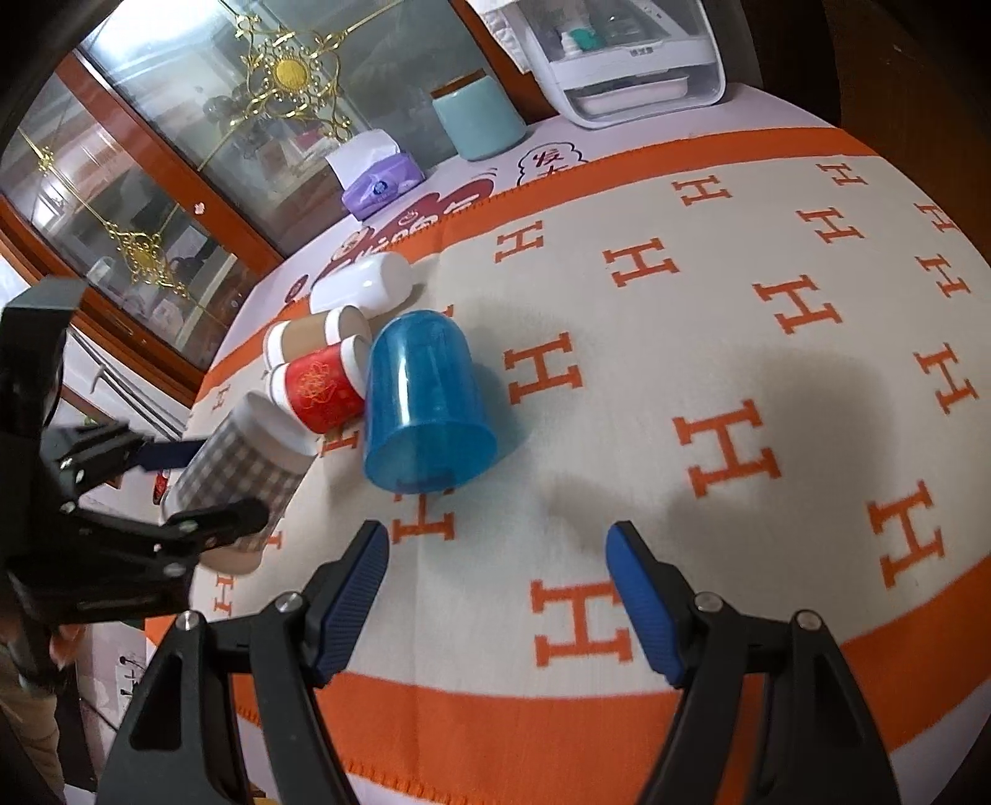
Measuring in pixels up from the bottom edge of the photo, is the blue translucent cup at <428, 434> at a greater height than the white cup at <376, 283>?
A: yes B: no
B
Working up from the photo's lower edge, would the white cup at <376, 283> be met later than the blue translucent cup at <428, 434>?
A: yes B: no
A
Which side edge, left or right, could the red paper cup at <321, 387> reach only after the longer sideways trip?
A: right B: left
A
